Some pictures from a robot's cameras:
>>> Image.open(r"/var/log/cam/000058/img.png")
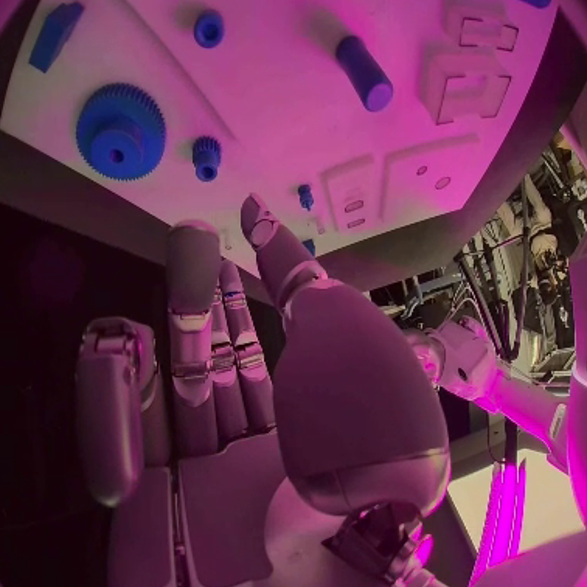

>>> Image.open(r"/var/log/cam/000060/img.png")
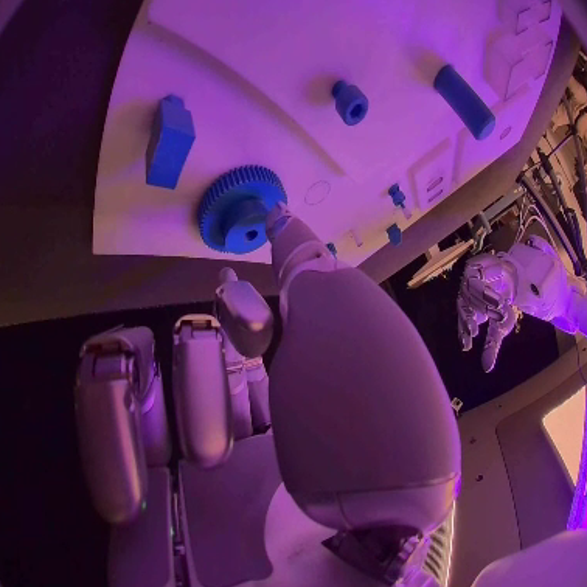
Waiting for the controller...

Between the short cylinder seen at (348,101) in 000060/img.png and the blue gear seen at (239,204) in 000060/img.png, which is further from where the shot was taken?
The blue gear.
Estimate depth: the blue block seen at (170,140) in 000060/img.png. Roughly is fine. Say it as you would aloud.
Five centimetres.
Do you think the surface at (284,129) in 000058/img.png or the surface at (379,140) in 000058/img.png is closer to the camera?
The surface at (284,129) in 000058/img.png.
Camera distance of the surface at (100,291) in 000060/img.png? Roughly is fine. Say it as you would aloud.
Thirteen centimetres.
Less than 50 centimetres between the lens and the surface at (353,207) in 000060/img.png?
Yes.
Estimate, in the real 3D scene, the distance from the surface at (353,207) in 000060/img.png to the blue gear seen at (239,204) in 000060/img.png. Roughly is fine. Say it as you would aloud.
Thirteen centimetres.
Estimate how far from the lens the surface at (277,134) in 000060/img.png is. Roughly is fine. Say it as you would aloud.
Ten centimetres.
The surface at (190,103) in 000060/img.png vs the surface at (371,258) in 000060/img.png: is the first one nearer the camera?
Yes.
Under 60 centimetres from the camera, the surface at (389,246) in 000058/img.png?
Yes.
